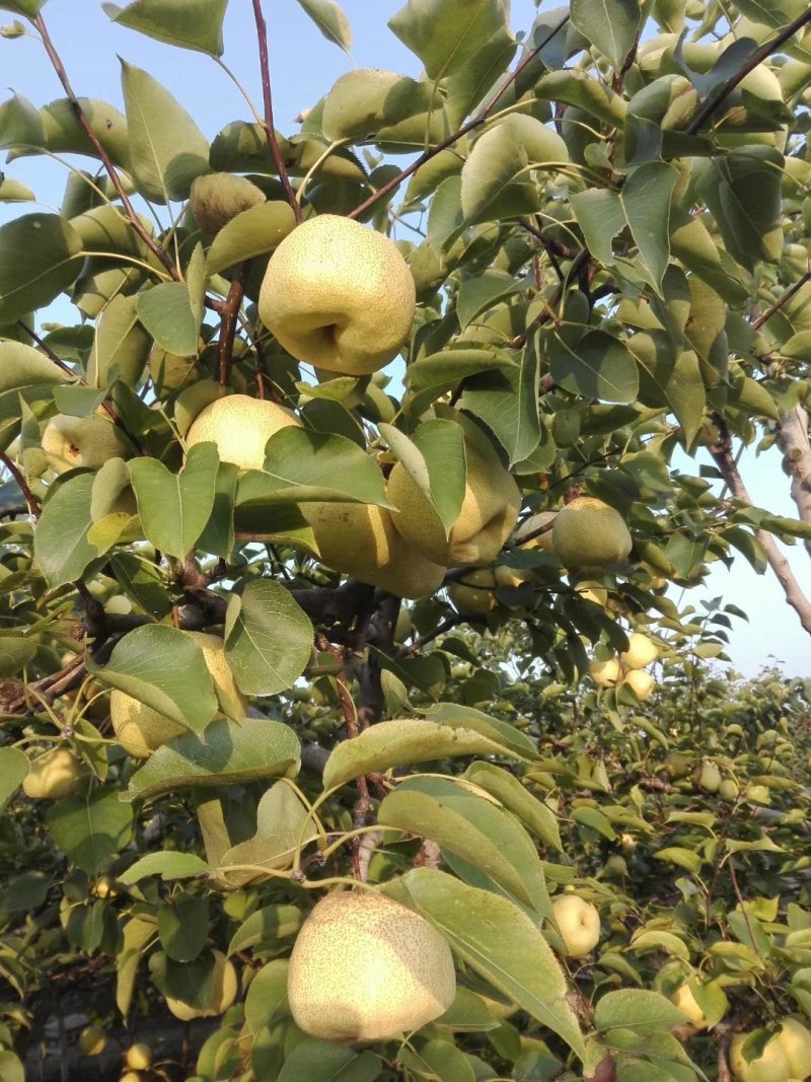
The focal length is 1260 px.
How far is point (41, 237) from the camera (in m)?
0.844
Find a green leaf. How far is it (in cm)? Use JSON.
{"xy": [403, 747], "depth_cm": 65.4}
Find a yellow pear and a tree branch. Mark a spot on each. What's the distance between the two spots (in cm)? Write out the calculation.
Yellow pear: at (368, 969), depth ≈ 67.0 cm
Tree branch: at (102, 152), depth ≈ 85.9 cm
Offset across the image ≈ 52.8 cm
Depth offset = 85.9 - 67.0 = 18.9 cm
Total distance = √(offset across the image² + depth offset²) = √(52.8² + 18.9²) = 56.1 cm
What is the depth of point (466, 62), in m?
0.818
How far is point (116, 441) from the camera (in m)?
0.860
